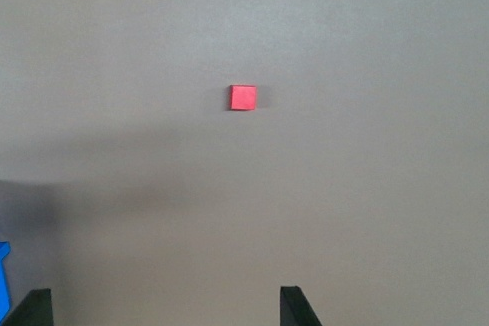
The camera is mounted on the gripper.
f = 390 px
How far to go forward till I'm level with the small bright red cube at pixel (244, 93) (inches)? The forward distance from the fingertips along the gripper's pointing direction to the small bright red cube at pixel (244, 93) is 16.6 in.
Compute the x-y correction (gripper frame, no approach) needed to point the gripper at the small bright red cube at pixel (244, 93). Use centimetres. The alignment correction needed for the small bright red cube at pixel (244, 93) in the gripper's frame is 9.2 cm right and 9.9 cm up.
